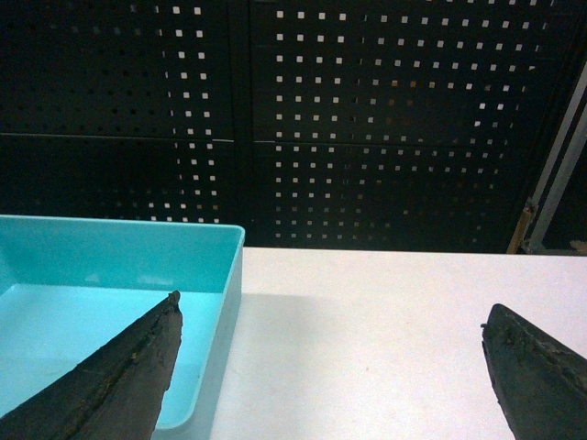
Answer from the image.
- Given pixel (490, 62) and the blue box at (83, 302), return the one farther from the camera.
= pixel (490, 62)
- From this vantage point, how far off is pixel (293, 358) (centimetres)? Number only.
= 39.8
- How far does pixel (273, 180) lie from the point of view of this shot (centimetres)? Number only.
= 80.7
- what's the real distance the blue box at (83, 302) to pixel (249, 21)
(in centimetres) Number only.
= 52.9
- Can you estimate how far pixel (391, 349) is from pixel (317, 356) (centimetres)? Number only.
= 8.4
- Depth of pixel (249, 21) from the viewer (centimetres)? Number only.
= 64.4
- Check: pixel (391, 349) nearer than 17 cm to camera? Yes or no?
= No
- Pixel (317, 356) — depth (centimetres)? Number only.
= 40.2
